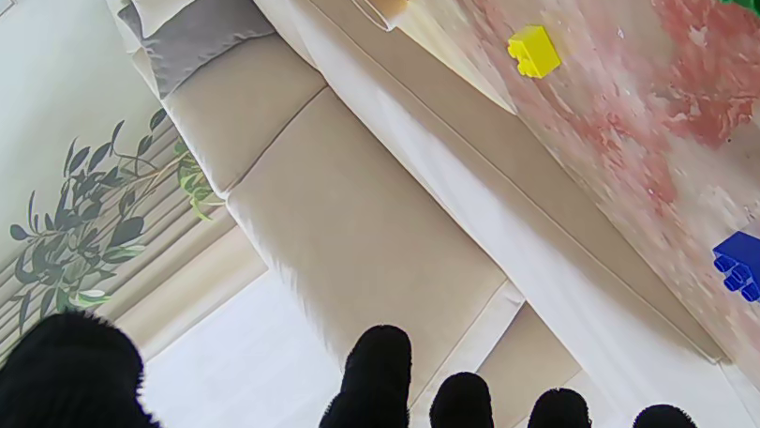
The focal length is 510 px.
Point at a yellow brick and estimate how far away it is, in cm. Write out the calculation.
Pixel: (534, 51)
Edge pixels: (521, 30), (546, 75)
Span in pixels = sqrt((546 - 521)^2 + (75 - 30)^2) = 51 px
Real span: about 3.6 cm
Depth = focal length * real span / span in pixels = 510 * 3.6 / 51 = 36.0 cm
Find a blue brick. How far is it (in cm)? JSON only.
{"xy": [752, 267], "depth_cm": 28.1}
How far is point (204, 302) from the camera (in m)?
0.650
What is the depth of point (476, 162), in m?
0.599
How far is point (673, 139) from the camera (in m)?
0.298
